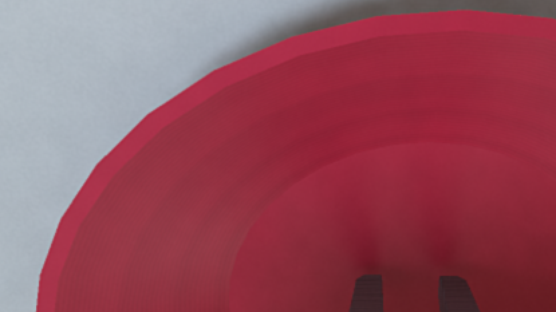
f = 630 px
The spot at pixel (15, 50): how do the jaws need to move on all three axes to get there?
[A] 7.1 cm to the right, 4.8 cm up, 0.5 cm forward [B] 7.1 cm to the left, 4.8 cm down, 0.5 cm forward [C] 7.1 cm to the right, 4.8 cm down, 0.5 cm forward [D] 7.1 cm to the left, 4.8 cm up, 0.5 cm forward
D
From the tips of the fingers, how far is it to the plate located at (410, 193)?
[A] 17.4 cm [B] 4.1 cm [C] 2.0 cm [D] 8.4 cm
C
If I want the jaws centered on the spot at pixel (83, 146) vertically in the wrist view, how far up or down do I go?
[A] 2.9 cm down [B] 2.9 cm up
B
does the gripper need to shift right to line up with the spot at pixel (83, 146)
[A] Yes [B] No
B
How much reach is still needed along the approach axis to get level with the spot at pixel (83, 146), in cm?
0.5 cm.
